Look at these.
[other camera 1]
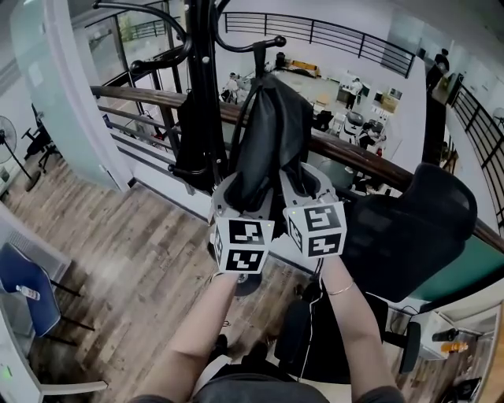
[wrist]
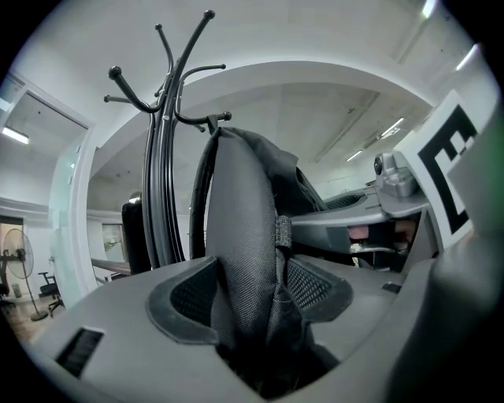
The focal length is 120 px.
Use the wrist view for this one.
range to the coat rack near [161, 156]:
5.9 inches.
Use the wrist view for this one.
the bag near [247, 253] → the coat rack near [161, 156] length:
7.1 inches.
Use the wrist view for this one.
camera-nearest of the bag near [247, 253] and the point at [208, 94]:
The bag near [247, 253].
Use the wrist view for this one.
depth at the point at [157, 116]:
6.1 inches.
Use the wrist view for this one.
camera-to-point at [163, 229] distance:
5.0 inches.
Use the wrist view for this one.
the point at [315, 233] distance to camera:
3.8 inches.
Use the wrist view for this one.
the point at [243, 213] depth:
3.7 inches.
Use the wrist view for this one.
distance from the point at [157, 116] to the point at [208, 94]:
34.5 inches.
